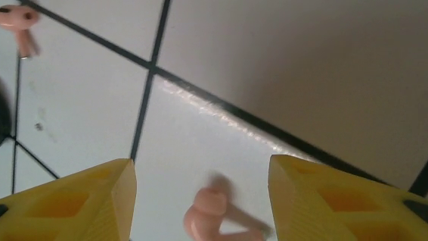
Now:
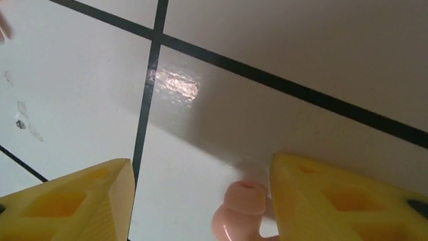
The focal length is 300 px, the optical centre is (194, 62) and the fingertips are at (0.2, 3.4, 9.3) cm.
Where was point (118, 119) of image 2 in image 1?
[118, 129]
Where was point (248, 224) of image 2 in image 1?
[211, 223]
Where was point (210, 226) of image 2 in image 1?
[182, 222]
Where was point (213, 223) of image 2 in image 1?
[184, 221]
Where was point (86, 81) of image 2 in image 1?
[95, 96]
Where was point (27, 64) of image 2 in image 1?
[49, 78]
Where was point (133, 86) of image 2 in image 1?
[131, 104]
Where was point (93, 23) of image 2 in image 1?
[103, 50]
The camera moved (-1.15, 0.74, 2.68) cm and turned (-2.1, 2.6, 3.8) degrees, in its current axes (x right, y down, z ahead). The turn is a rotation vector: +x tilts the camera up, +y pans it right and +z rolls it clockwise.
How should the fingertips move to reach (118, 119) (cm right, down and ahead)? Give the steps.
Match in image 1: (118, 129)
Lens distortion: small
With the camera's turn undone = (118, 129) rotated by (2.1, -2.6, -3.8) degrees = (108, 124)
Parallax in x = 108 − 118 = -10 px
Pixels from centre = 108 − 194 = -86 px
Depth = (focal length × move right − pixels from centre × move ahead) / parallax = (300 × (-1.15) − (-86) × 2.68) / (-10) = (-345 − (-230.48)) / (-10) = -114.52 / (-10) = 11.5 cm
Right of the camera = (x − centre x) × depth / focal length = (118 − 194) × 11.5 / 300 = -2.9 cm
Down from the camera = (y − centre y) × depth / focal length = (119 − 62) × 11.5 / 300 = 2.2 cm
Offset = (right, down, depth) − fingertips = (-2.9, 2.2, 11.5) − (0.2, 3.4, 9.3) = (-3.1, -1.2, 2.2) cm
Between the fingers? no
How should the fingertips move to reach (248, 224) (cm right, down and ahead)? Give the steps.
Match in image 1: (211, 223)
Lens distortion: small
With the camera's turn undone = (211, 223) rotated by (2.1, -2.6, -3.8) degrees = (207, 208)
Parallax in x = 207 − 248 = -41 px
Pixels from centre = 207 − 194 = 13 px
Depth = (focal length × move right − pixels from centre × move ahead) / parallax = (300 × (-1.15) − 13 × 2.68) / (-41) = (-345 − 34.84) / (-41) = -379.84 / (-41) = 9.3 cm
Right of the camera = (x − centre x) × depth / focal length = (248 − 194) × 9.3 / 300 = 1.7 cm
Down from the camera = (y − centre y) × depth / focal length = (224 − 62) × 9.3 / 300 = 5.0 cm
Offset = (right, down, depth) − fingertips = (1.7, 5.0, 9.3) − (0.2, 3.4, 9.3) = (1.5, 1.6, 0.0) cm
Between the fingers? maybe
